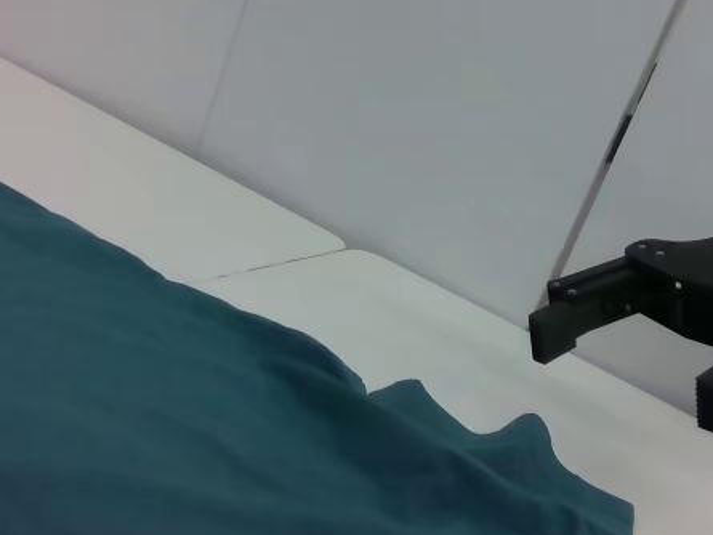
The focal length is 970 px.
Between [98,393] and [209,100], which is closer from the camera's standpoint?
[98,393]

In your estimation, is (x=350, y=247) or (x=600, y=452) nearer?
(x=600, y=452)

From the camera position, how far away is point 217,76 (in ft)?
3.284

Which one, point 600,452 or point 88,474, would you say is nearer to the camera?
point 88,474

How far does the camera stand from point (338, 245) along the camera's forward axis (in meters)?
0.911

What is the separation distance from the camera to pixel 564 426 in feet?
2.295

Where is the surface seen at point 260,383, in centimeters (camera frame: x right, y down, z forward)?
(-5.6, 6.8, 57.4)

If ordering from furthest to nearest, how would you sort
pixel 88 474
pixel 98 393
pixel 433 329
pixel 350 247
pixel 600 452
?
pixel 350 247
pixel 433 329
pixel 600 452
pixel 98 393
pixel 88 474

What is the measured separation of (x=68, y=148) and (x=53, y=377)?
429mm

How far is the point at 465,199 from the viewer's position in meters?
0.893

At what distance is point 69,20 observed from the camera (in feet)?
3.499

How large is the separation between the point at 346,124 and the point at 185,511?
0.567 metres

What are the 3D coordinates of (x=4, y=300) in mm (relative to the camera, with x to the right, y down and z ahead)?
(-200, 19, 557)

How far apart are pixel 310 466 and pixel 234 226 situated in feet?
1.245

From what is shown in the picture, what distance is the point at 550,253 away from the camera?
86.3 centimetres

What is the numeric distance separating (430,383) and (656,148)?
11.72 inches

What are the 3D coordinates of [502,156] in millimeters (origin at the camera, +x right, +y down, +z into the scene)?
(130, -100, 872)

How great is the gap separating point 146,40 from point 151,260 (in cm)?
41.1

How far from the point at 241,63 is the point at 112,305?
17.63 inches

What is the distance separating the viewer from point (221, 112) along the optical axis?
100.5 cm

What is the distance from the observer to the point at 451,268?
906 mm

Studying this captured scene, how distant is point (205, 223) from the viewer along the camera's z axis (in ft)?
2.713

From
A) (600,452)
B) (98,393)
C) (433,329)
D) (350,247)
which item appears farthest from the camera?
(350,247)
